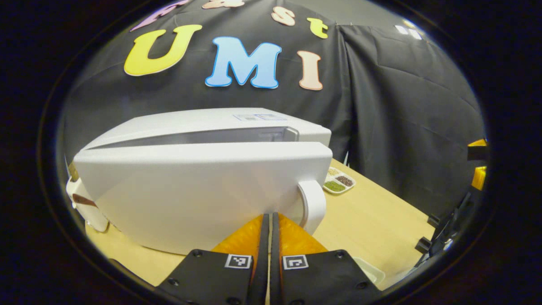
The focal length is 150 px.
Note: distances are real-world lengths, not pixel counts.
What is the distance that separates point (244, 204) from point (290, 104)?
72.1 cm

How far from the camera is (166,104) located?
0.449 meters

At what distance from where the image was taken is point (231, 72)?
0.539 m

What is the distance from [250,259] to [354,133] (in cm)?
105.7

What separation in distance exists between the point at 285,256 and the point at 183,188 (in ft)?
0.325

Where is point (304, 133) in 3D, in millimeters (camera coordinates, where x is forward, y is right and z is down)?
(209, 50, -33)

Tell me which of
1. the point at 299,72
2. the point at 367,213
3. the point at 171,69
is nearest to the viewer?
the point at 367,213

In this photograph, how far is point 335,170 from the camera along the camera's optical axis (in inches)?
23.35

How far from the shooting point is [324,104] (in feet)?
2.747

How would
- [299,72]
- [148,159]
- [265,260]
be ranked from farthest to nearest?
1. [299,72]
2. [148,159]
3. [265,260]

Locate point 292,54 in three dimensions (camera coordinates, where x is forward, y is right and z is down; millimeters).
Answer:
(619, 115, -622)

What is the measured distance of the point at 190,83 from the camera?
18.49 inches

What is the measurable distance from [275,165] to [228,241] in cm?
8.2

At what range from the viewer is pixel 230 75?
1.769ft

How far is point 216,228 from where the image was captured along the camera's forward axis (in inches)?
5.04

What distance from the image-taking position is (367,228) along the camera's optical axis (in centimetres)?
28.3

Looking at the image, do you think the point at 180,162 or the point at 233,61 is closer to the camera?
the point at 180,162

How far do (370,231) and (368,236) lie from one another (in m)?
0.024

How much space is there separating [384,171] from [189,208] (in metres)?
1.074

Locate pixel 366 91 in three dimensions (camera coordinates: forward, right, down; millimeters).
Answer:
(750, 656, -483)

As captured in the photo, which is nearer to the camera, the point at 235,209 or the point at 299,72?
the point at 235,209

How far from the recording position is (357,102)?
80.9 cm
